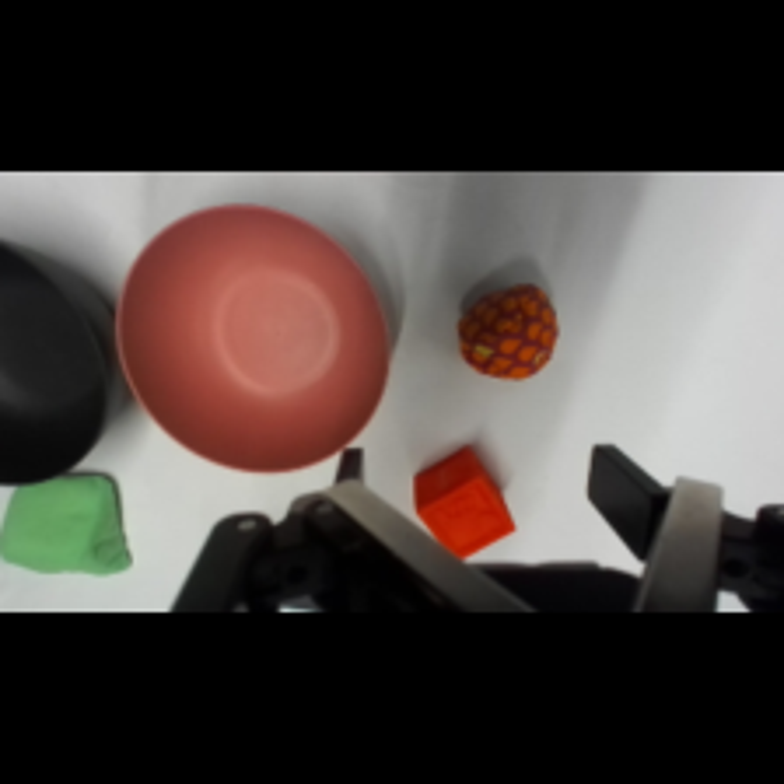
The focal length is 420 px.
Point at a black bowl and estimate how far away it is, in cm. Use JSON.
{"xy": [61, 386], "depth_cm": 33.8}
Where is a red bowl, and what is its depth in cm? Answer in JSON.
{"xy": [250, 337], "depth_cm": 32.3}
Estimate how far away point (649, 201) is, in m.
0.291
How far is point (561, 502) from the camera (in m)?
0.363
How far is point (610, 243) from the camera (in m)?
0.299
